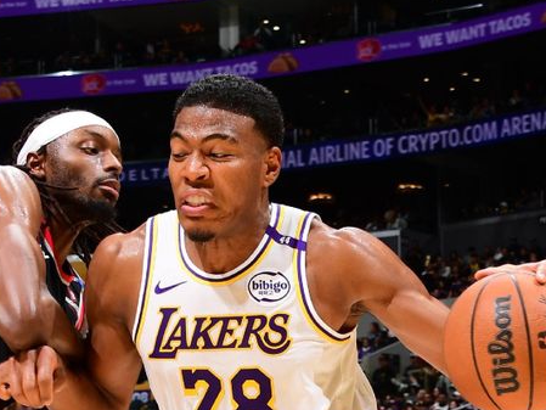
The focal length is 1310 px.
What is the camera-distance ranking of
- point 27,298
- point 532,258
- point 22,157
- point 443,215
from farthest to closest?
1. point 443,215
2. point 532,258
3. point 22,157
4. point 27,298

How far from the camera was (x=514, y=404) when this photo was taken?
151 inches

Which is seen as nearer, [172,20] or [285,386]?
[285,386]

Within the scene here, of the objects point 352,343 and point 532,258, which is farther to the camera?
point 532,258

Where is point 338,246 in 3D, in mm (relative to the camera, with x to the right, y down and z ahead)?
(202, 127, 4049)

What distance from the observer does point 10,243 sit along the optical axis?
3865 mm

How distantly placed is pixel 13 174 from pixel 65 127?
1.47 feet

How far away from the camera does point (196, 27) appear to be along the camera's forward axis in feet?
125

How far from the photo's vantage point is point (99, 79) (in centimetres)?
3507

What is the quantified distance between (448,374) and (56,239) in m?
1.44

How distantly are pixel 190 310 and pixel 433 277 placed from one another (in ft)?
80.1

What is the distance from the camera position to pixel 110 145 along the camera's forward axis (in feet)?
15.1

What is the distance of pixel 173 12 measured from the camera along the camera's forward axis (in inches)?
1468

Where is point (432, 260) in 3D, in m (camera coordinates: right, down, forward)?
(3.56, 1.25, 29.38)

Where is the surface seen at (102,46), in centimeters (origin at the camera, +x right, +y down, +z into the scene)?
(-504, -468, 3868)

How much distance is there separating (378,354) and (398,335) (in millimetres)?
21139

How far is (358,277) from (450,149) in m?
27.3

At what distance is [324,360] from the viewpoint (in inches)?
157

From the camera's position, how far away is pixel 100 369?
4.23 metres

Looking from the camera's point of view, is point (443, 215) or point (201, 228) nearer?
point (201, 228)

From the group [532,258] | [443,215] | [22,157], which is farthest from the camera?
[443,215]

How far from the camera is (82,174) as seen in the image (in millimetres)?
4503

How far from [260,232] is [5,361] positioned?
892mm
